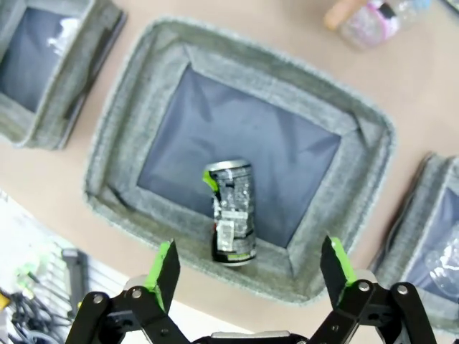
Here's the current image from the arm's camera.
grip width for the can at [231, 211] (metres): 0.04
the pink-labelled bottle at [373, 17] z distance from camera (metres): 0.24
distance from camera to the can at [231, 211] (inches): 11
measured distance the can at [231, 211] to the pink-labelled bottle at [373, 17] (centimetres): 28
